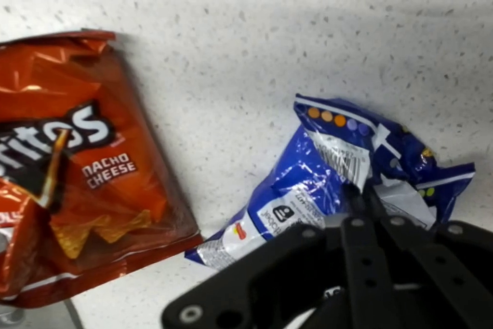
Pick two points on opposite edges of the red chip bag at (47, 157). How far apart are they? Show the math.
True span ≈ 13.5 cm
Edges: (1, 44), (99, 284)
Apparent span = √((99 − 1)² + (284 − 44)²) = 259 px
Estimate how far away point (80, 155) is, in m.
0.17
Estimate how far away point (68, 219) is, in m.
0.16
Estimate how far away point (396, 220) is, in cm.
12.7
